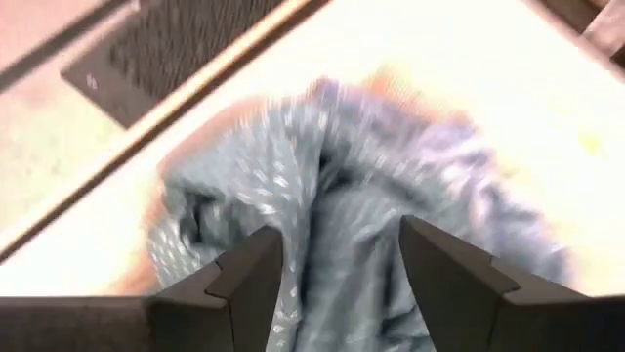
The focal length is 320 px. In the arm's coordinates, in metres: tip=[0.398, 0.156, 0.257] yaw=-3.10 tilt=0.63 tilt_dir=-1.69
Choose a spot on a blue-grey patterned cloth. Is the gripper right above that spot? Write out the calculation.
Blue-grey patterned cloth: pixel (361, 167)
Going straight down, the gripper lands at: (299, 256)
Error right in the picture ≈ 0.053 m
Error up in the picture ≈ 0.080 m
Picture right, in the arm's axes = (cos(yaw), sin(yaw)) = (cos(-3.10), sin(-3.10)) = (-0.999, -0.042)
Picture up, in the arm's axes = (-sin(yaw), cos(yaw)) = (0.042, -0.999)
Move = error right * picture right + error up * picture up = 0.053 * (-0.999, -0.042) + 0.080 * (0.042, -0.999) = (-0.050, -0.082) m
Goal = tip + move = (0.398, 0.156) + (-0.050, -0.082) = (0.348, 0.074) m
Length of the move = sqrt((-0.050)^2 + (-0.082)^2) = 0.096 m
Lined up (within 0.02 m)? 0.096 >= 0.02, so no
